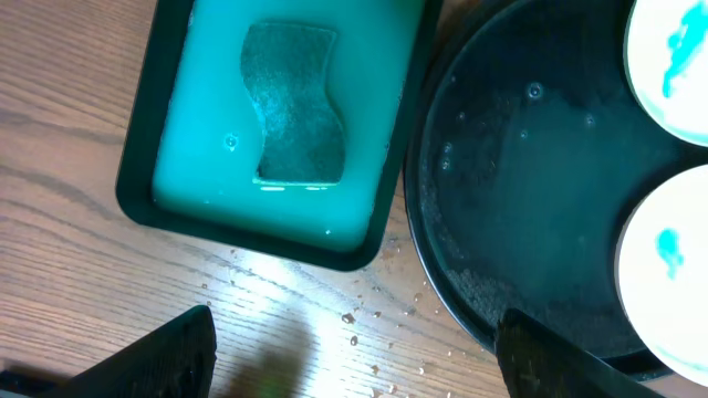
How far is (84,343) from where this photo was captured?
0.934 feet

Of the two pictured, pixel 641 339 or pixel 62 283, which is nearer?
pixel 62 283

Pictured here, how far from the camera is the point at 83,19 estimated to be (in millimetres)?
266

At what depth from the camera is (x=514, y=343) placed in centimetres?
8.7

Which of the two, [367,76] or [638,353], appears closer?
[367,76]

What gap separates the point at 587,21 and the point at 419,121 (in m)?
0.17

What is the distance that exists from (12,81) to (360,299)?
313 millimetres

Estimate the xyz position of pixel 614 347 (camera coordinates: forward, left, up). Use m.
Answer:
(0.323, -0.234, -0.134)

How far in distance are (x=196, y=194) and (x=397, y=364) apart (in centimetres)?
22.1

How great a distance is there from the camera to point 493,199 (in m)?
0.30

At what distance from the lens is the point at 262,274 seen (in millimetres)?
294

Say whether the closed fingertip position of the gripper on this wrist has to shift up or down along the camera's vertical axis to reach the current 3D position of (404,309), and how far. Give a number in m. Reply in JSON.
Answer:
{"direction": "down", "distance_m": 0.060}

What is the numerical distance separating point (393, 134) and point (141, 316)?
9.89 inches

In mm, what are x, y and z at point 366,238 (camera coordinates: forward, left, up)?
(291, -8, -31)

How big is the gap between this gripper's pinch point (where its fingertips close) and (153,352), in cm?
4.7

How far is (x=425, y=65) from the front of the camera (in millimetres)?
285

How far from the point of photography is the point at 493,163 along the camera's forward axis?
0.988ft

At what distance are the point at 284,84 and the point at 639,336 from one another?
0.38m

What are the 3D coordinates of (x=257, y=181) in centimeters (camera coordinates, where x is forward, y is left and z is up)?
(26.1, 7.3, 1.3)

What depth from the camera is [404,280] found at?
0.31 m

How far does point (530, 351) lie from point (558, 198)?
10.60 inches

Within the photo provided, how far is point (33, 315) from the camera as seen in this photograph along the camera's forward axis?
0.28m

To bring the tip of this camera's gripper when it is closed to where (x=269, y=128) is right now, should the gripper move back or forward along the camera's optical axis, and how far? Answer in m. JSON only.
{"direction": "forward", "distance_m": 0.164}

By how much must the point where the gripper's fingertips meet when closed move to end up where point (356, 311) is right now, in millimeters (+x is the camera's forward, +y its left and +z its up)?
(209, -1, -60)
